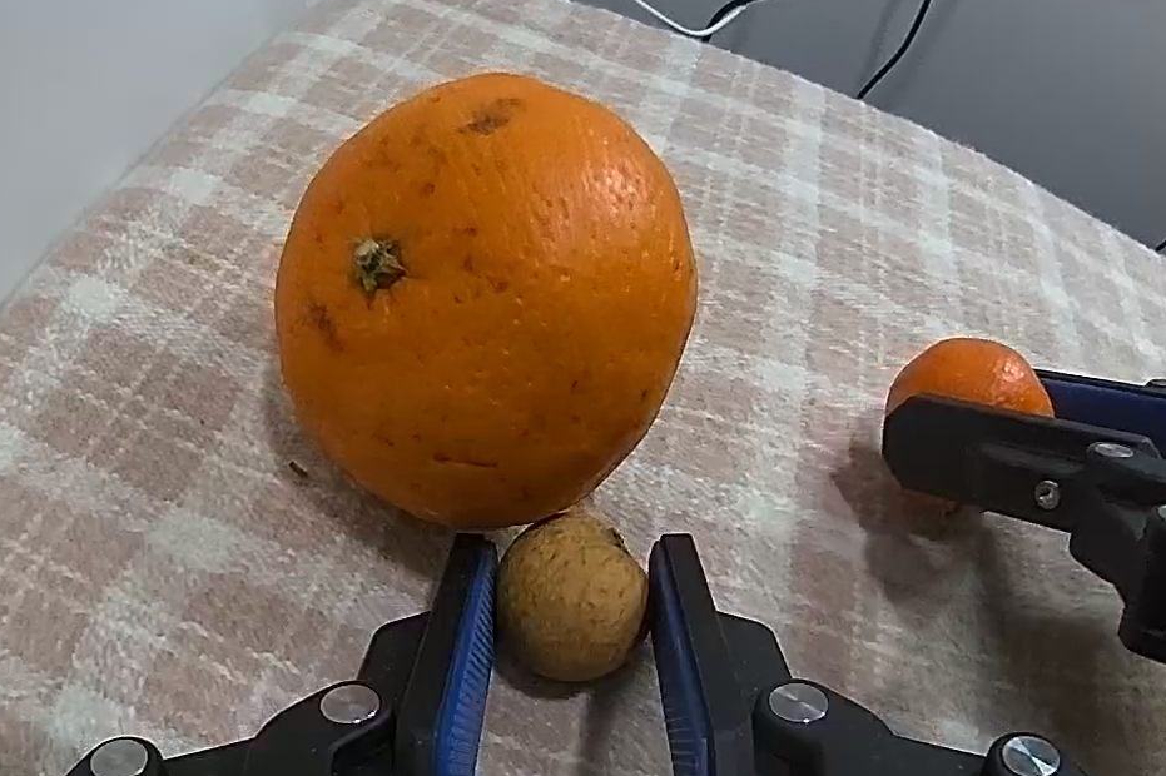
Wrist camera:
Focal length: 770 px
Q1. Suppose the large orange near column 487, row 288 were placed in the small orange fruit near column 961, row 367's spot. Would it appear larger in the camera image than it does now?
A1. no

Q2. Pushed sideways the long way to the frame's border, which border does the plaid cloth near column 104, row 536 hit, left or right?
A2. right

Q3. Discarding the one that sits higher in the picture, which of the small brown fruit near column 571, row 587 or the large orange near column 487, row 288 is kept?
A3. the small brown fruit

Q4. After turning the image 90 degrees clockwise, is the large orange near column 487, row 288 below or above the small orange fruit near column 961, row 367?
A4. above

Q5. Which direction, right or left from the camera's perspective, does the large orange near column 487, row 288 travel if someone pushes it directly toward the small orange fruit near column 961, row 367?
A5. right

